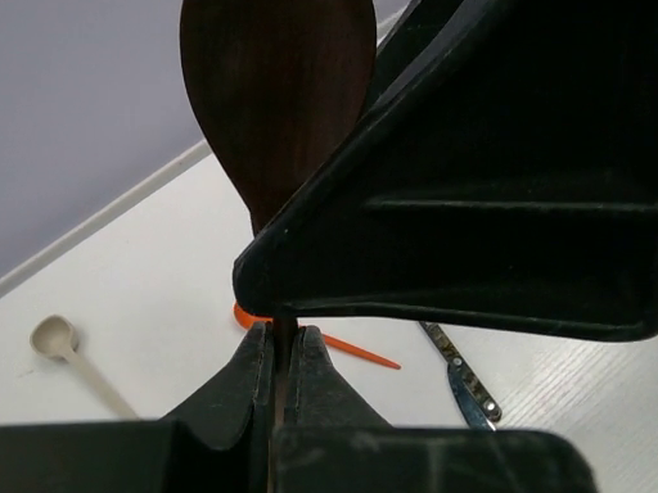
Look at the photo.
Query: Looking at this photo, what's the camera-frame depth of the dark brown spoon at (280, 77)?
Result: I'd say 10.0 cm.
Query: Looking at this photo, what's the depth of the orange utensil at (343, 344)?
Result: I'd say 47.4 cm.
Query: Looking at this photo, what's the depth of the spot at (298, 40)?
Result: I'd say 9.7 cm.
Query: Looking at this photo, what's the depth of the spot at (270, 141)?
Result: I'd say 10.7 cm.
